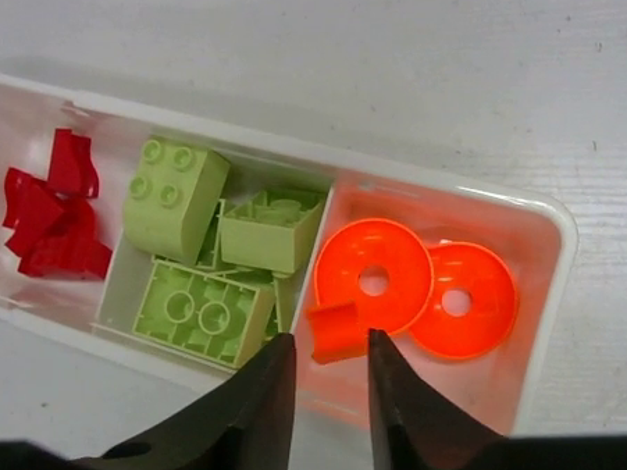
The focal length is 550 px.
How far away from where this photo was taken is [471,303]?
21.6cm

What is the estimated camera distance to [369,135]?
0.858ft

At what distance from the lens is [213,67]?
0.290 metres

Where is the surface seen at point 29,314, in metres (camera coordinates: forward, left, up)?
(0.222, 0.112, -0.032)

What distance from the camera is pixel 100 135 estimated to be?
0.285m

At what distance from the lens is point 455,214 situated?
0.677 ft

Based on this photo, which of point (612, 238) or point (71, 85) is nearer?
point (612, 238)

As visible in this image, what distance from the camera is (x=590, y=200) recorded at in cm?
23.0

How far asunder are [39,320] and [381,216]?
0.466ft

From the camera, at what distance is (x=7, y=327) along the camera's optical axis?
302 millimetres

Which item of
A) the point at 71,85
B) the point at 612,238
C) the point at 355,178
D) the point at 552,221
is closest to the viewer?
the point at 552,221

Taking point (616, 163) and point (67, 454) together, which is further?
point (67, 454)

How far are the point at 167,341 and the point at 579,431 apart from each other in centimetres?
17.3

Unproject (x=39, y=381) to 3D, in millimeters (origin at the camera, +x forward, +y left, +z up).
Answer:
(291, 143, -77)

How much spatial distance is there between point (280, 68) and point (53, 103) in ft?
0.342

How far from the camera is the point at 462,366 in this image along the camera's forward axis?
0.230 metres

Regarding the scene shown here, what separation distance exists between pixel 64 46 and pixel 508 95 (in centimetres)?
23.8

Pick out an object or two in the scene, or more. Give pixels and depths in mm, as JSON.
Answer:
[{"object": "small orange lego", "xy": [341, 330], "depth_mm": 146}]
